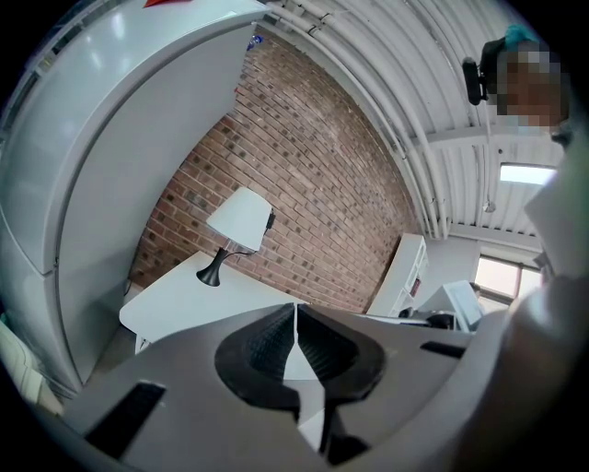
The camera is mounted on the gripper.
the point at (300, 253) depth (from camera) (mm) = 976
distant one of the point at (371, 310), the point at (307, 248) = point at (371, 310)
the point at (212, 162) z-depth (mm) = 649
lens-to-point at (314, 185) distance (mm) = 950
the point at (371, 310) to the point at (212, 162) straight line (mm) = 2028
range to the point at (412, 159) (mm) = 1211
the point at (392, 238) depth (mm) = 1555
